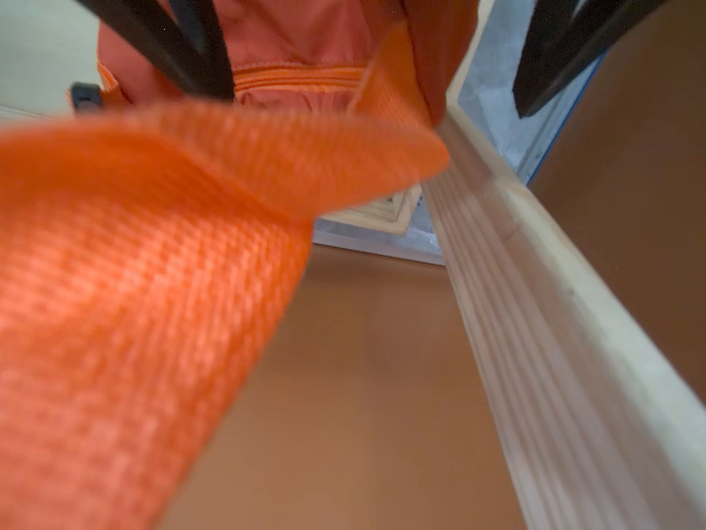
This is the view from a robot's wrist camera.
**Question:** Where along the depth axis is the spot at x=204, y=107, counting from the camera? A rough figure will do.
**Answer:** In this image, the depth of the spot at x=204, y=107 is roughly 3 in.

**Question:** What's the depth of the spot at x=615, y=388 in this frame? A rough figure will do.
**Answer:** From where the picture was taken, the spot at x=615, y=388 is about 2 in away.

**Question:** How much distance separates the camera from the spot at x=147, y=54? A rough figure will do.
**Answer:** The camera sees the spot at x=147, y=54 at a depth of 3 in.

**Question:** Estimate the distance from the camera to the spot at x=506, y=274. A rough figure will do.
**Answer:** The spot at x=506, y=274 lies at roughly 4 in from the camera.

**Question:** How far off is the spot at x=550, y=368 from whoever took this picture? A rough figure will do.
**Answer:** Measured from the camera, the spot at x=550, y=368 is 3 in away.

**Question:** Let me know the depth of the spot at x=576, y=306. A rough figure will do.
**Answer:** Relative to the camera, the spot at x=576, y=306 sits at a depth of 3 in.

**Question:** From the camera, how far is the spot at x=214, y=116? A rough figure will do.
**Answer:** From where the picture was taken, the spot at x=214, y=116 is about 3 in away.

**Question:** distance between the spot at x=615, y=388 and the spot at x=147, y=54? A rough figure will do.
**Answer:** From the spot at x=615, y=388 to the spot at x=147, y=54 it is 5 in.

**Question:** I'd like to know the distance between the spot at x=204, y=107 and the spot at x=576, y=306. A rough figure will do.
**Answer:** A string stretched from the spot at x=204, y=107 to the spot at x=576, y=306 would measure 4 in.

